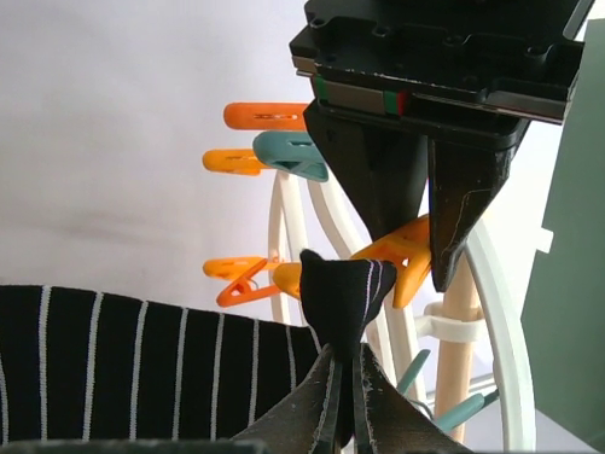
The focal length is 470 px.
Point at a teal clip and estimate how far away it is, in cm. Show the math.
Position in the image: (291, 152)
Edges: (287, 171), (300, 132)
Span in the image = √((300 - 287)² + (171 - 132)²) = 41 px
Real span ≈ 1.9 cm
Depth = focal length × real span / span in the image = 470 × 1.9 / 41 = 21.8 cm
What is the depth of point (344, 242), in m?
0.26
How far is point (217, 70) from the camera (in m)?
0.45
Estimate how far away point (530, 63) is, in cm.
11.5
